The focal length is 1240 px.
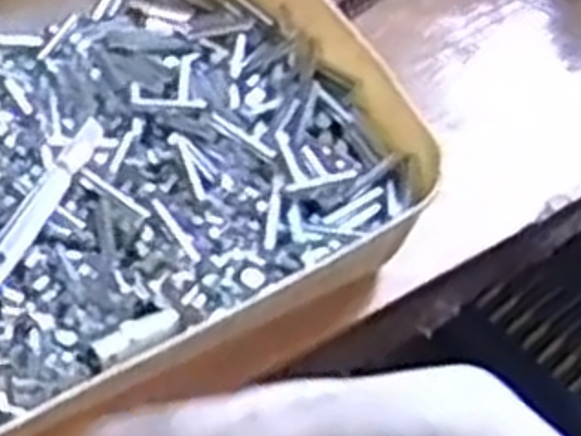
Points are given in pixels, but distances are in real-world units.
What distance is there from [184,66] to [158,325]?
133 millimetres

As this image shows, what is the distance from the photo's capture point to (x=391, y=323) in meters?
0.476

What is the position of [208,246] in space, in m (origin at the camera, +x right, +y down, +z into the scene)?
(-0.028, 0.010, 0.421)

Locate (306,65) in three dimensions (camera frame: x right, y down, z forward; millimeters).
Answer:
(6, -60, 488)

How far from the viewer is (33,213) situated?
0.406 m

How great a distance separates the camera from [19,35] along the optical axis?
49.6cm

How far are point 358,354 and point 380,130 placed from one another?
8.4 centimetres

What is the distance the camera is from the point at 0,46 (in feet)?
1.587

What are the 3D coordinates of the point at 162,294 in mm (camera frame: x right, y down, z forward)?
(-41, 25, 400)

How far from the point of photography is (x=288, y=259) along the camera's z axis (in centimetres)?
42.7

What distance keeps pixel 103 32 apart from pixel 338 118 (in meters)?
0.108

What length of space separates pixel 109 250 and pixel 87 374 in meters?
0.051

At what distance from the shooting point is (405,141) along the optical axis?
0.462 metres

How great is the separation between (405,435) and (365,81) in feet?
0.653

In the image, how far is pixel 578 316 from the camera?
31.07 inches

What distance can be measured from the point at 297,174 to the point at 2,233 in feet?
0.370

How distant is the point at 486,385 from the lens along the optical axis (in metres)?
0.324

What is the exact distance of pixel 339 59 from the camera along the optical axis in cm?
48.2
